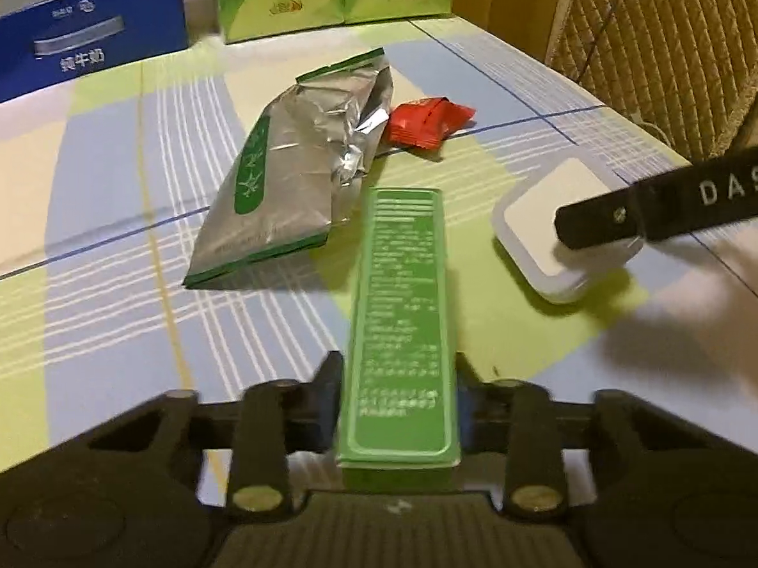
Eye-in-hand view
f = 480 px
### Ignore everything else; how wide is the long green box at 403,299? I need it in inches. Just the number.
1.2

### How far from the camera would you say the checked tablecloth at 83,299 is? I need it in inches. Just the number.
8.0

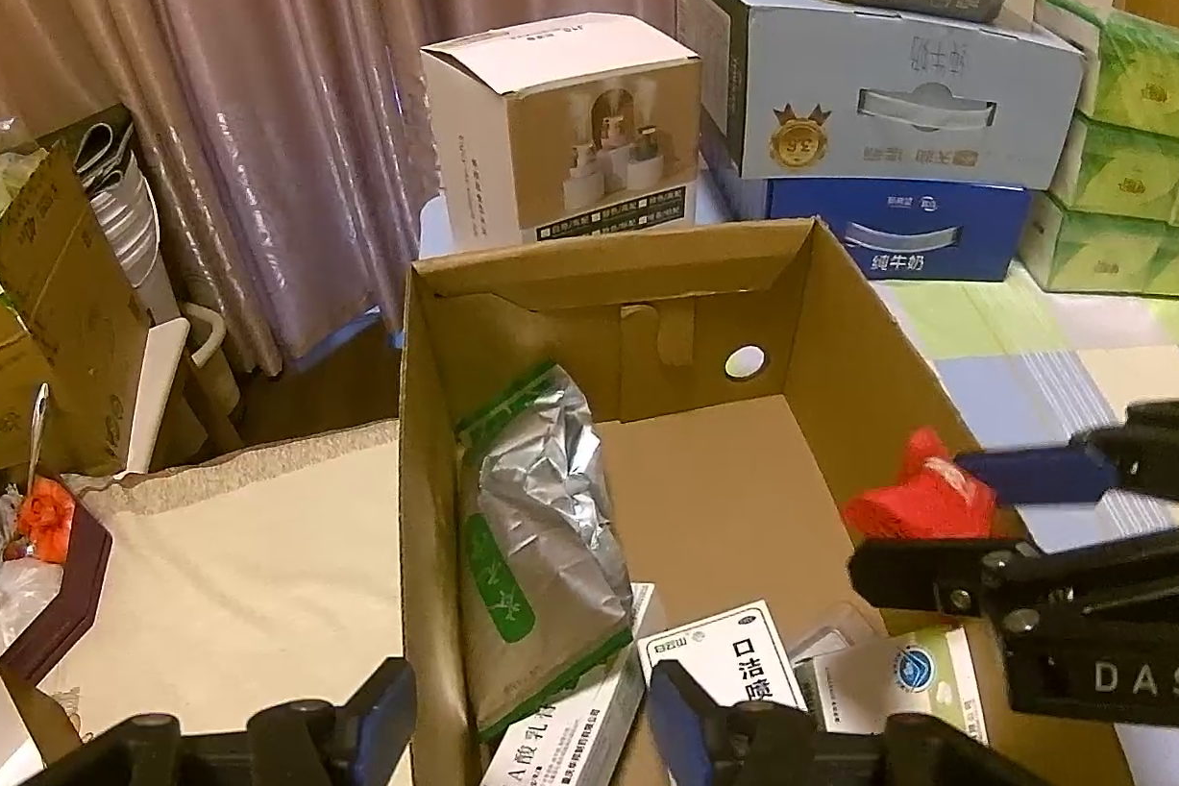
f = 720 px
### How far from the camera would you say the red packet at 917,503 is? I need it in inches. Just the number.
6.7

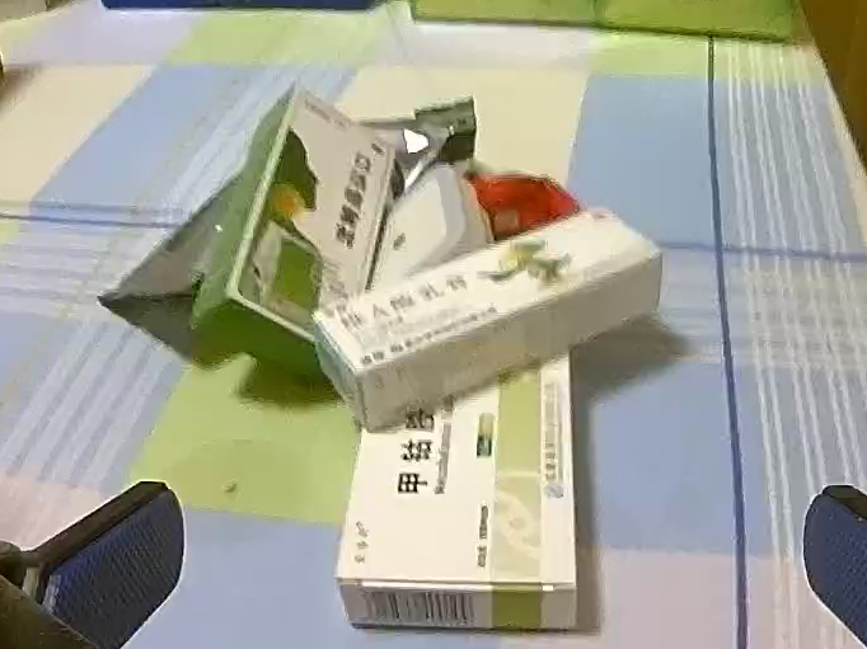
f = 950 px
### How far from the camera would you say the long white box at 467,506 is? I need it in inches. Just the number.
11.6

